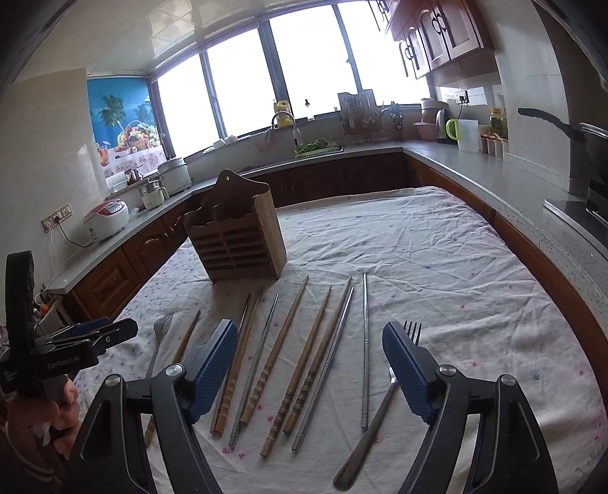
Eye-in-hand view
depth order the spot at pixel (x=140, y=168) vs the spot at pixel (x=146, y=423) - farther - the spot at pixel (x=140, y=168)
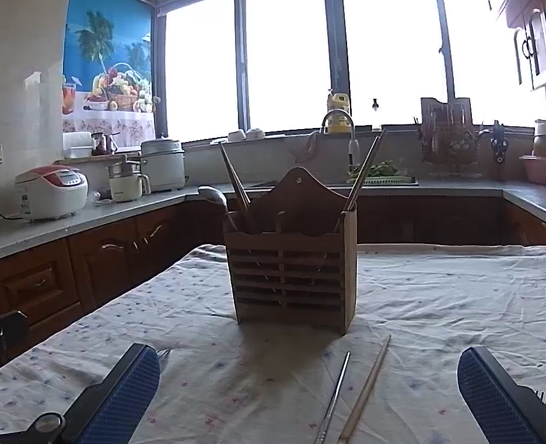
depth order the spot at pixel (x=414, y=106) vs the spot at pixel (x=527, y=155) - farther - the spot at pixel (x=414, y=106)
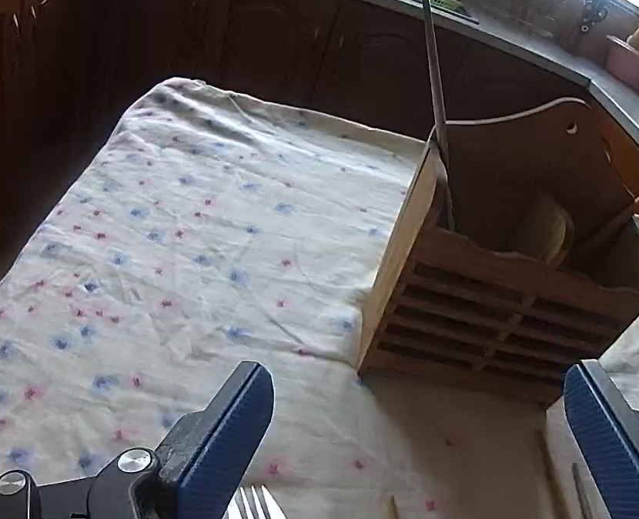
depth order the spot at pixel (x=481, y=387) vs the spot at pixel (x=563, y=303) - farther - the spot at pixel (x=481, y=387)
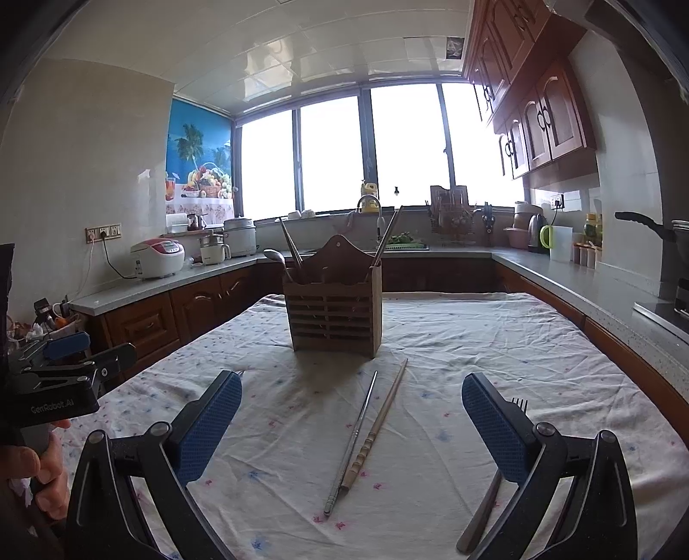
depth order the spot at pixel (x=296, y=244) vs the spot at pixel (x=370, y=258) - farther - the spot at pixel (x=296, y=244)
